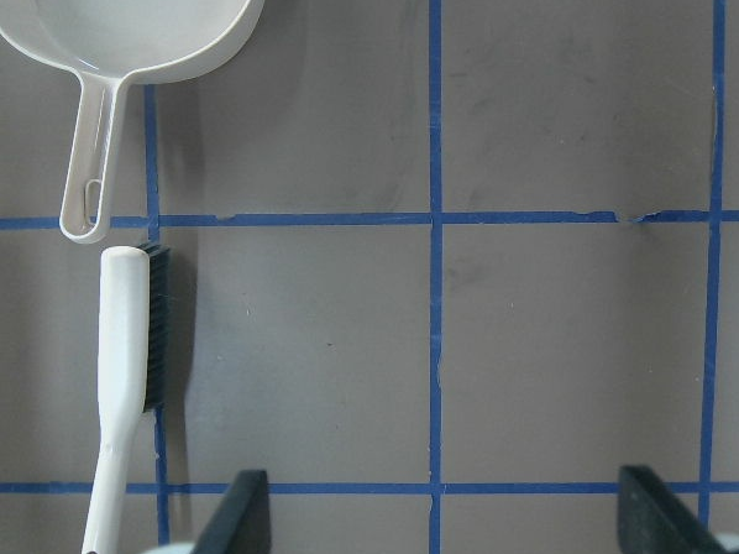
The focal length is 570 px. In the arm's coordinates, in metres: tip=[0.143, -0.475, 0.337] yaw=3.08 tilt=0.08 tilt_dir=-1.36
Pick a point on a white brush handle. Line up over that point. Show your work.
White brush handle: pixel (125, 264)
Going straight down, the gripper lands at: (422, 335)
Offset right in the picture ≈ -0.229 m
Offset up in the picture ≈ 0.064 m
Picture right, in the arm's axes = (cos(yaw), sin(yaw)) = (cos(3.08), sin(3.08)) = (-0.998, 0.062)
Picture up, in the arm's axes = (-sin(yaw), cos(yaw)) = (-0.062, -0.998)
Move = offset right × picture right + offset up × picture up = -0.229 × (-0.998, 0.062) + 0.064 × (-0.062, -0.998) = (0.225, -0.078) m
Goal = tip + move = (0.143, -0.475) + (0.225, -0.078) = (0.368, -0.553) m
Length of the move = √(0.225² + (-0.078)²) = 0.238 m
Lined up before moving (within 0.02 m)? 0.238 ≥ 0.02, so no
